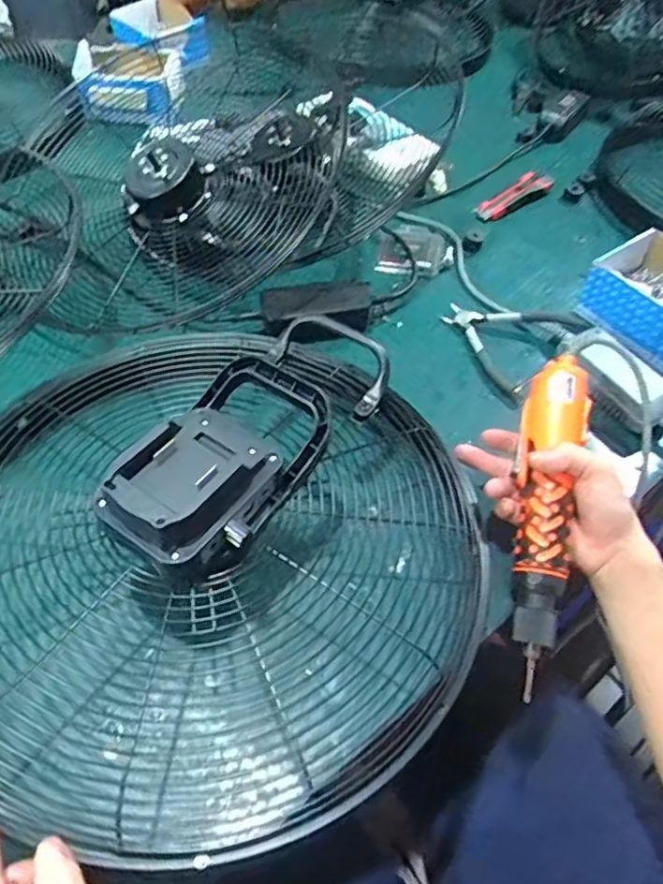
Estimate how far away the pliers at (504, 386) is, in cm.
65.2
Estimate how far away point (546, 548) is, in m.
0.472
